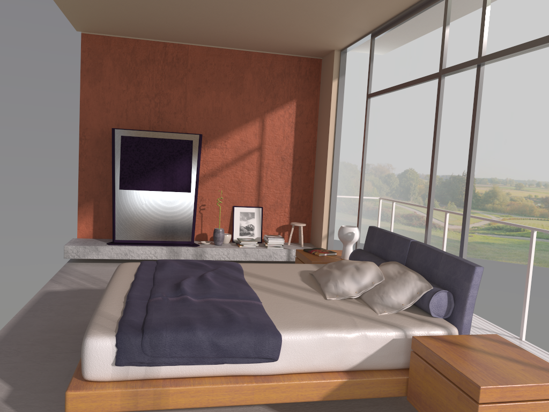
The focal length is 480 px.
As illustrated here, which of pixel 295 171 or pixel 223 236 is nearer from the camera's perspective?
pixel 223 236

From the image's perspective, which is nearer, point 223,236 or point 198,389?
point 198,389

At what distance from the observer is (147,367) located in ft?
8.32

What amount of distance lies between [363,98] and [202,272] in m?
21.4

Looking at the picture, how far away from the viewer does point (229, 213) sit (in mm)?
7268

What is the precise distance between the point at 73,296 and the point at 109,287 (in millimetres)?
1888

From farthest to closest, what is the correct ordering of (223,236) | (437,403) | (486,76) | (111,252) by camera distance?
(486,76), (223,236), (111,252), (437,403)

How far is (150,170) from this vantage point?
6541 millimetres

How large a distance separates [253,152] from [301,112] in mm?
978

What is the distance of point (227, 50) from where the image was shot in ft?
23.0

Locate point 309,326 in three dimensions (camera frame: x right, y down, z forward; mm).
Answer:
(204, 709, 2802)

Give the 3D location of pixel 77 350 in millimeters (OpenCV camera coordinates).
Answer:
(-1509, 1107, 3641)

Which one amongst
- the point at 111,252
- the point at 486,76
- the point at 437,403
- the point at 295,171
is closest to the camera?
the point at 437,403

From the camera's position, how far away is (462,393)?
227 centimetres

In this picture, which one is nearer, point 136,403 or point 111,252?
point 136,403

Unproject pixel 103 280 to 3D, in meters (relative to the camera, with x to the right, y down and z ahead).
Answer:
(-2.04, 0.89, 5.68)

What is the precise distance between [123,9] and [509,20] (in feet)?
66.3

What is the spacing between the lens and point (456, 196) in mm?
22044

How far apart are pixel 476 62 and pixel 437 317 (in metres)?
2.03

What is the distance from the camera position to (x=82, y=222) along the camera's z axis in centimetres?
683

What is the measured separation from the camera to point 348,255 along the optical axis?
16.0 feet

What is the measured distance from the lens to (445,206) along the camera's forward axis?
2229cm

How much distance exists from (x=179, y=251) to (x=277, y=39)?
3.17m
